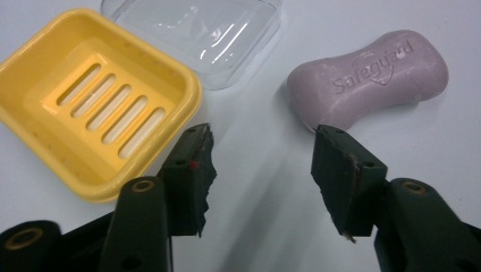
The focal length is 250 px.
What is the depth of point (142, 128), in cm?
16.8
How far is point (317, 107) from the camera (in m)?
0.139
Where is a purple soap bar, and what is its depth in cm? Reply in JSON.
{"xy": [391, 74], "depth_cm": 13.8}
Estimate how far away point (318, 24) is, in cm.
19.6
